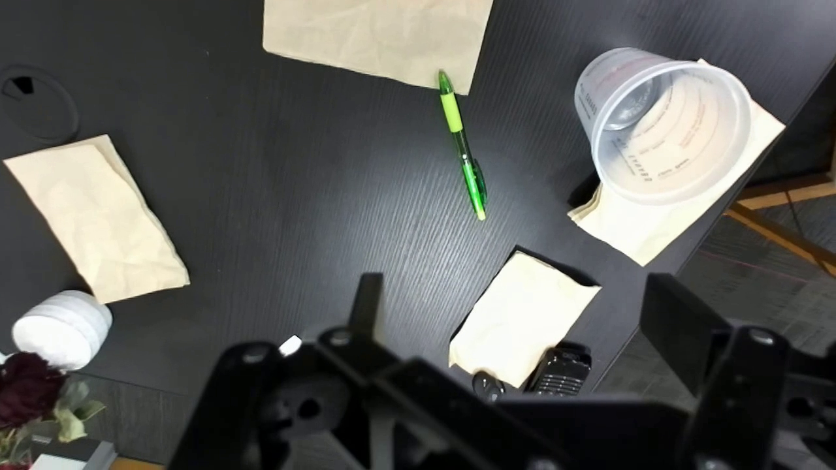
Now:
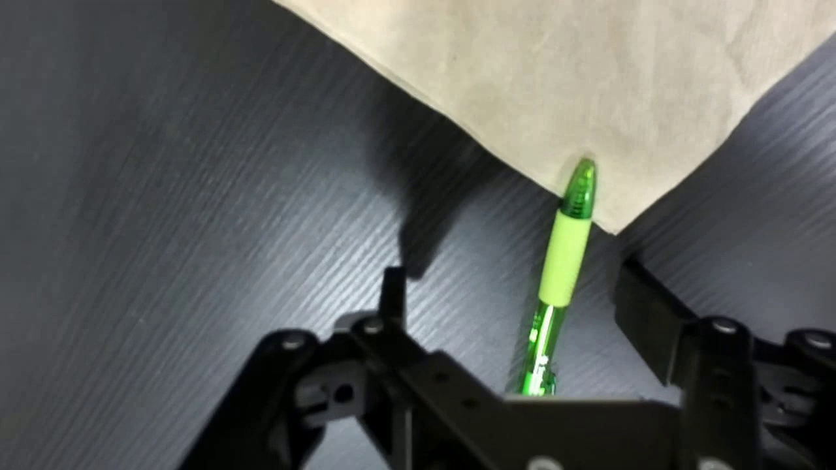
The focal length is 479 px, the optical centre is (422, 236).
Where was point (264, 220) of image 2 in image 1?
[335, 147]
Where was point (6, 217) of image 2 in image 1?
[236, 190]
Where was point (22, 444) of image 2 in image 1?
[268, 307]
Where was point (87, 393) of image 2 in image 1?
[289, 264]
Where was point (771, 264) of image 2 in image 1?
[530, 80]
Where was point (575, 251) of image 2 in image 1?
[453, 107]
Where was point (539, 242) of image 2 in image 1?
[441, 110]
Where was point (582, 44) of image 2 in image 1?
[418, 31]
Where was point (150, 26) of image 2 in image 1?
[270, 89]
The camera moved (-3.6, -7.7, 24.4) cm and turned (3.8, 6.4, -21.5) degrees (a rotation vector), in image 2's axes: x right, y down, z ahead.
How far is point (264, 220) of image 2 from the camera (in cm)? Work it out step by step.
Match in image 1: (335, 147)
Lens distortion: small
Corrected for the turn = (335, 147) rotated by (-3.8, -6.4, 21.5) degrees = (315, 141)
Shift in y = 141 - 220 = -79 px
Pixels from centre = 141 - 236 = -95 px
Depth = (focal length * move down - pixels from centre * move ahead) / shift = (479 * (-7.7) - (-95) * 24.4) / (-79) = (-3688.3 - (-2318)) / (-79) = -1370.3 / (-79) = 17.3 cm
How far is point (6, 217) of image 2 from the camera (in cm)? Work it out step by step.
Match in image 1: (236, 190)
Lens distortion: small
Corrected for the turn = (236, 190) rotated by (-3.8, -6.4, 21.5) degrees = (200, 142)
Shift in x = 200 - 6 = 194 px
Pixels from centre = 200 - 422 = -222 px
Depth = (focal length * move right - pixels from centre * move ahead) / shift = (479 * (-3.6) - (-222) * 24.4) / 194 = (-1724.4 - (-5416.8)) / 194 = 3692.4 / 194 = 19.0 cm
